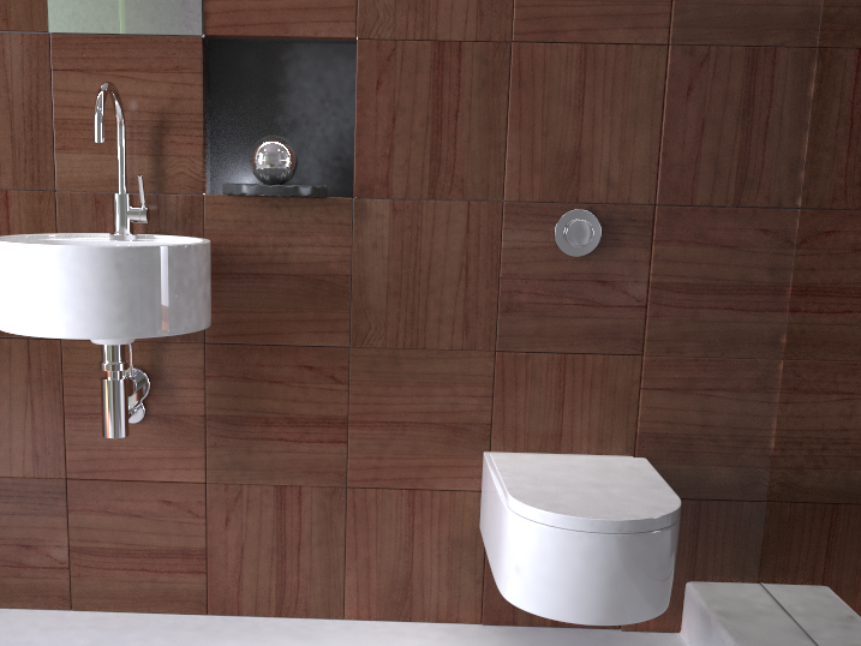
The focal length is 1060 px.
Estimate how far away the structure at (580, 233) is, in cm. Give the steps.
Opposite edges: (577, 208), (577, 257)
Real span ≈ 10.1 cm
Apparent span = 257 − 208 = 49 px
Distance from the camera = focal length × real span / apparent span = 1060 × 10.1 / 49 = 218.5 cm
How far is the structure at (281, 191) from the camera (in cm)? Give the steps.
Opposite edges: (222, 189), (326, 191)
Real span ≈ 22.0 cm
Apparent span = √((326 − 222)² + (191 − 189)²) = 104 px
Distance from the camera = focal length × real span / apparent span = 1060 × 22.0 / 104 = 224.2 cm
